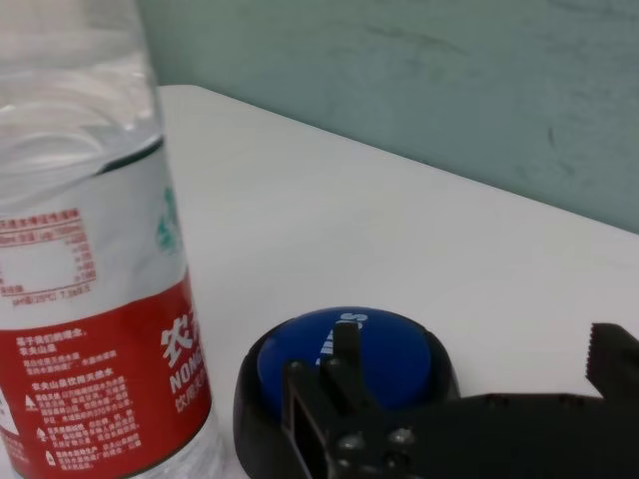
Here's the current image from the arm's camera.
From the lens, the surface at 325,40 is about 57.0 centimeters away.
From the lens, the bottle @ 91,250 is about 14.5 centimeters away.
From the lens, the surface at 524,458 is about 10.4 centimeters away.
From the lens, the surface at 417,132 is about 50.4 centimeters away.
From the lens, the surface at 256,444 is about 20.6 centimeters away.
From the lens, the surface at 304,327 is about 23.4 centimeters away.
